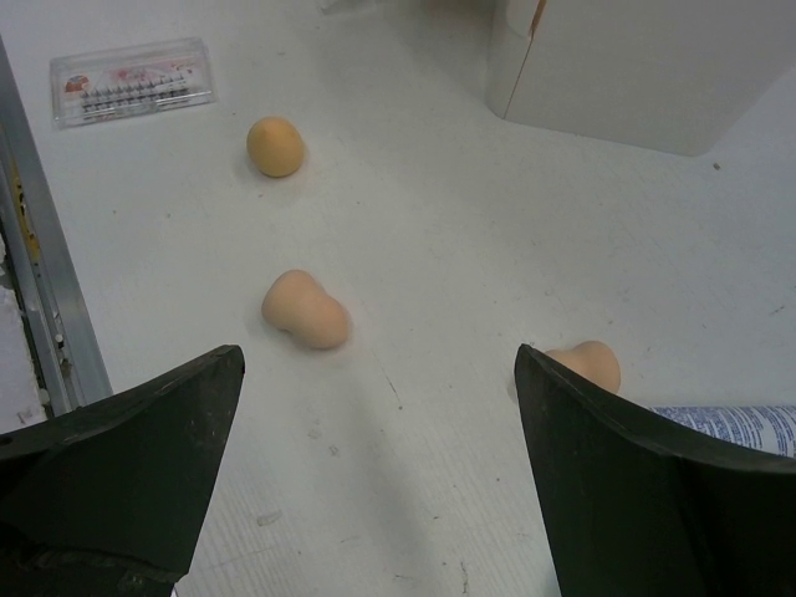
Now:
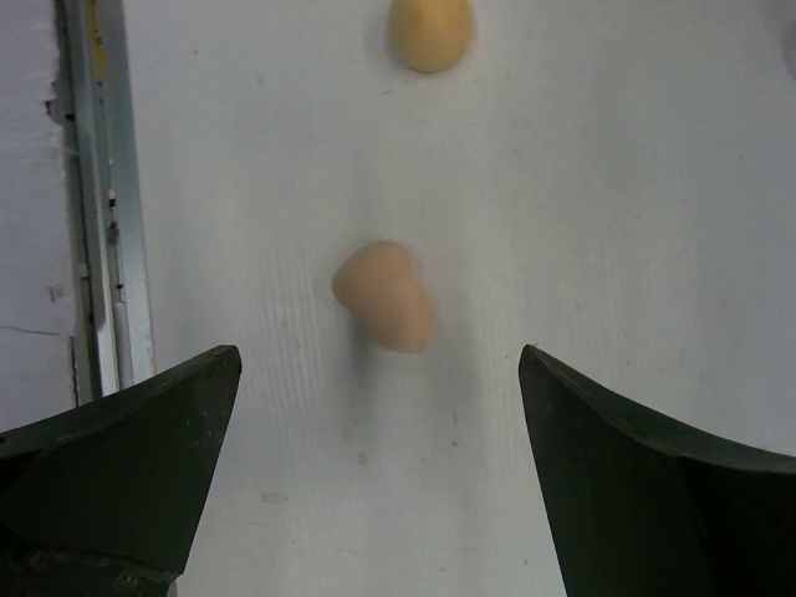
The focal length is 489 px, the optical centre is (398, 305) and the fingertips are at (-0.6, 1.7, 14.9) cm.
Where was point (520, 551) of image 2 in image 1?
[489, 472]
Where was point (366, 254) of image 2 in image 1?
[280, 280]
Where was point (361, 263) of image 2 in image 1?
[277, 283]
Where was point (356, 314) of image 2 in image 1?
[285, 323]
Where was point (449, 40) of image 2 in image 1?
[290, 148]
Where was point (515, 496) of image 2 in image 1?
[464, 429]
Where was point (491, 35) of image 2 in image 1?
[317, 146]
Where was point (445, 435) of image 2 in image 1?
[391, 404]
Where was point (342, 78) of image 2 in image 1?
[226, 197]
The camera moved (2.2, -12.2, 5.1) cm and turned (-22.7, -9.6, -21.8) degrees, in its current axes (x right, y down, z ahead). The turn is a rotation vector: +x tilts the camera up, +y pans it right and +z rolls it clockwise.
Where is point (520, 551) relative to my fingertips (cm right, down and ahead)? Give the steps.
In image 1: (489, 472)
Lens distortion: small
With the camera's turn undone = (489, 472) rotated by (22.7, 9.6, 21.8) degrees = (535, 315)
Disparity in y = 315 − 551 = -236 px
Pixels from centre = 315 − 305 = 10 px
Depth = (focal length × move down − pixels from centre × move ahead) ÷ disparity = (489 × (-12.2) − 10 × 5.1) ÷ (-236) = (-5965.8 − 51) ÷ (-236) = -6016.8 ÷ (-236) = 25.5 cm
Right of the camera ≈ 6.4 cm
Down from the camera ≈ 13.0 cm
Offset = (right, down, depth) − fingertips = (6.4, 13.0, 25.5) − (-0.6, 1.7, 14.9) = (7.0, 11.3, 10.6) cm
Is that point where the fingertips would close? no
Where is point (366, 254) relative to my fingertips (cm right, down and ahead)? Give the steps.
In image 1: (280, 280)
Lens distortion: small
With the camera's turn undone = (280, 280) rotated by (22.7, 9.6, 21.8) degrees = (413, 46)
Disparity in y = 46 − 254 = -208 px
Pixels from centre = 46 − 305 = -259 px
Depth = (focal length × move down − pixels from centre × move ahead) ÷ disparity = (489 × (-12.2) − (-259) × 5.1) ÷ (-208) = (-5965.8 − (-1320.9)) ÷ (-208) = -4644.9 ÷ (-208) = 22.3 cm
Right of the camera = (x − centre x) × depth ÷ focal length = (366 − 398) × 22.3 ÷ 489 = -1.5 cm
Down from the camera = (y − centre y) × depth ÷ focal length = (254 − 305) × 22.3 ÷ 489 = -2.3 cm
Offset = (right, down, depth) − fingertips = (-1.5, -2.3, 22.3) − (-0.6, 1.7, 14.9) = (-0.9, -4.0, 7.4) cm
Is that point where the fingertips would close? no
